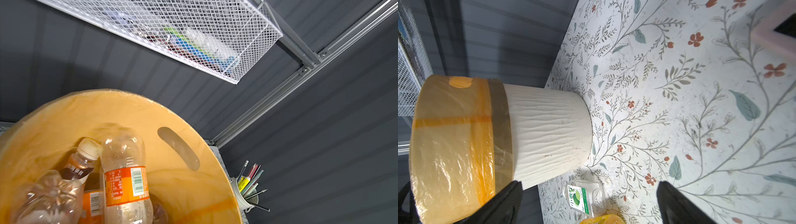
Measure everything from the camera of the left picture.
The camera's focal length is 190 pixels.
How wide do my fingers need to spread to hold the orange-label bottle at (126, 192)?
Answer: 6.0 centimeters
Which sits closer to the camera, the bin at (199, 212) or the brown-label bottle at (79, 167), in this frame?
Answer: the brown-label bottle
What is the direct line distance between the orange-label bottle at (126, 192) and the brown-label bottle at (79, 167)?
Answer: 7.1 centimeters
